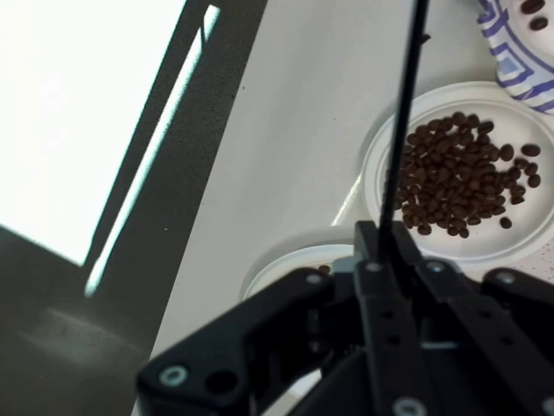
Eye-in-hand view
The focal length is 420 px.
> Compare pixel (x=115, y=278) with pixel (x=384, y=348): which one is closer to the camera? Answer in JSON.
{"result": "pixel (x=384, y=348)"}
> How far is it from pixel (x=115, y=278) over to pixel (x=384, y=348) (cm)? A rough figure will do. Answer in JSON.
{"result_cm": 189}
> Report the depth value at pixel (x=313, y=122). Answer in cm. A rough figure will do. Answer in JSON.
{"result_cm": 33}
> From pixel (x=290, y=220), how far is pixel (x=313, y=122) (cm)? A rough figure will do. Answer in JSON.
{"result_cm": 9}
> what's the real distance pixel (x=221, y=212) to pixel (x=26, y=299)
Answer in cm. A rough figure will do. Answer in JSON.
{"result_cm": 196}
